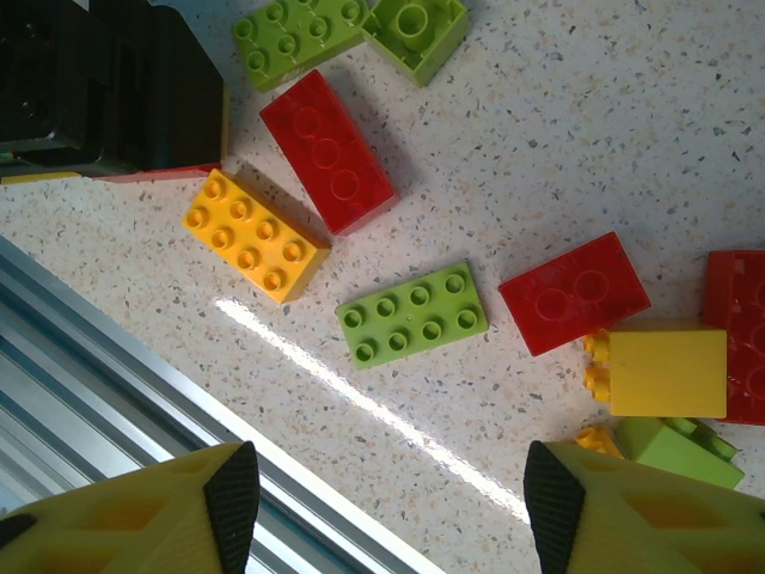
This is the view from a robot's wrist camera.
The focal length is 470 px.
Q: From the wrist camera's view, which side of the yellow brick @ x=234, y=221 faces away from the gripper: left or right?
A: Left
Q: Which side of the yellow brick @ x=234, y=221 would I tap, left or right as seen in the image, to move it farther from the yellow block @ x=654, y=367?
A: Right
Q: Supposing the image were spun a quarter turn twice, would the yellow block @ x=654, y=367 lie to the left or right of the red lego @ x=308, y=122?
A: Left
